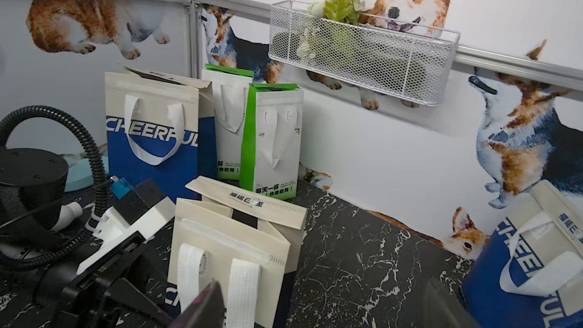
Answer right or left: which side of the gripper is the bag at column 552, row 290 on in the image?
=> right
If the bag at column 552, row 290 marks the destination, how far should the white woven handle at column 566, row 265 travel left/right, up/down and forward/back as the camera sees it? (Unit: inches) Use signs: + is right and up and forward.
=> [-0.6, -1.3, 0.1]
